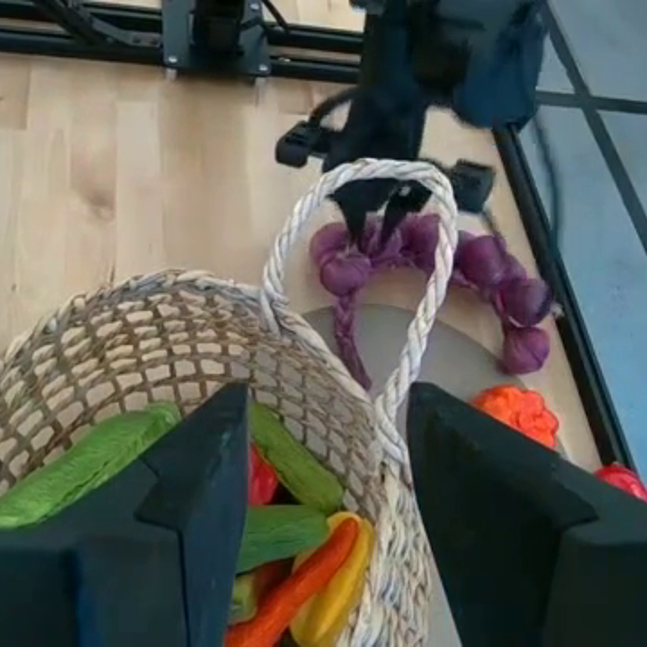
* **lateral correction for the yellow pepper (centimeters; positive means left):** -3.5
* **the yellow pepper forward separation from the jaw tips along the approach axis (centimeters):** 20.4
